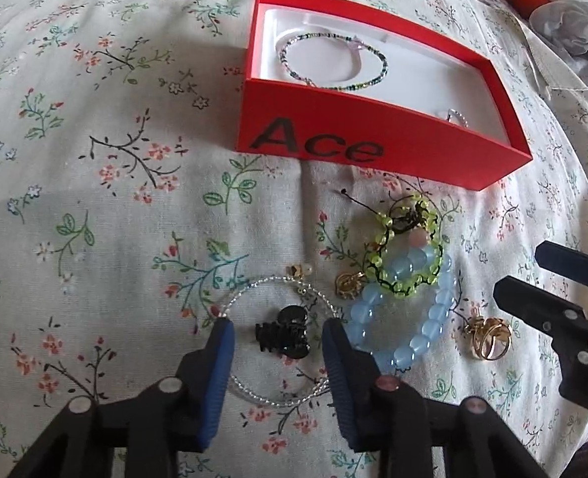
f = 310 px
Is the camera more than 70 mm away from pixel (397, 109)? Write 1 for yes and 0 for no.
1
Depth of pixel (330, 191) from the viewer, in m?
0.168 m
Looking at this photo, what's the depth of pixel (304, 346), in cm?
13.3 cm
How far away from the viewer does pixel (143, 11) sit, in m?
0.173 m
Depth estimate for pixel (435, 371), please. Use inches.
5.8 in
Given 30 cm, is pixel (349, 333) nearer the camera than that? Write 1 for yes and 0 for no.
1
